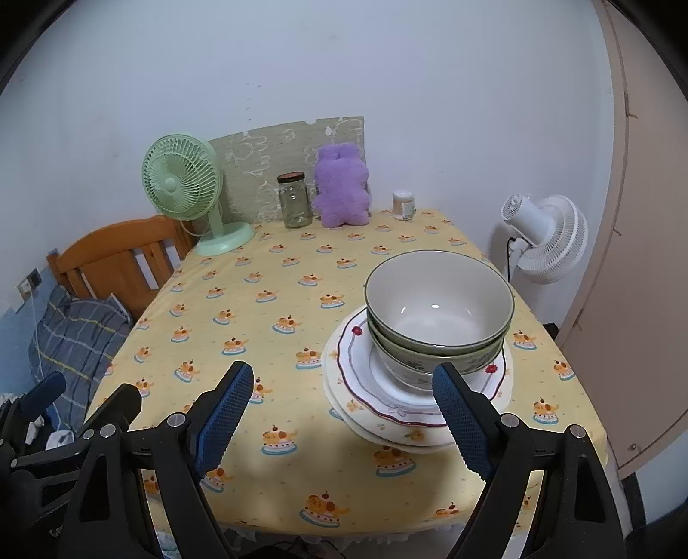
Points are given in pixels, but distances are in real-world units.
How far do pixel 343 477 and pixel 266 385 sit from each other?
14.3 cm

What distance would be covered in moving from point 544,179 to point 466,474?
956 mm

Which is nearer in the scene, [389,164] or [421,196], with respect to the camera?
[389,164]

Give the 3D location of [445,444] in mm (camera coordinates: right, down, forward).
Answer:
(86, 124, 182)

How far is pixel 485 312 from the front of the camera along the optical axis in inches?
8.42

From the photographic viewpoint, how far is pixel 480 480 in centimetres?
17.5

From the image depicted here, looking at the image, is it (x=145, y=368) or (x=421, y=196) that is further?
(x=421, y=196)

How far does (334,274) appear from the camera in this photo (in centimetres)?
47.5

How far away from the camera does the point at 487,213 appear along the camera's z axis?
0.748 meters

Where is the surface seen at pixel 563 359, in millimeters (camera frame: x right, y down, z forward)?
(306, 90, 262)

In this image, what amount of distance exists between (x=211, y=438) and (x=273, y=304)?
36.1 centimetres

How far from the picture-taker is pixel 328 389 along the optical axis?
0.246 meters

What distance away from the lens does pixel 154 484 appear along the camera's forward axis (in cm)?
17.5

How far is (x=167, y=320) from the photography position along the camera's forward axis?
40.5 centimetres

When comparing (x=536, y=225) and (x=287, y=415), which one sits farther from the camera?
(x=536, y=225)

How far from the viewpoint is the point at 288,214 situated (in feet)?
2.118

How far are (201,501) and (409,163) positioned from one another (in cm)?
77.9

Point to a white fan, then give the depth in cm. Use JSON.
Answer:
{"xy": [542, 232], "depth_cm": 56.9}
